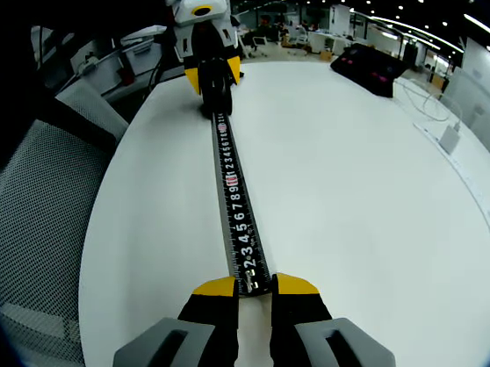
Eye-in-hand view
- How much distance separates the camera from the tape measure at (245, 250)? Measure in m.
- approx. 0.130 m
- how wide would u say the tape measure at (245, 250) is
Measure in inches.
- approx. 1.0 in
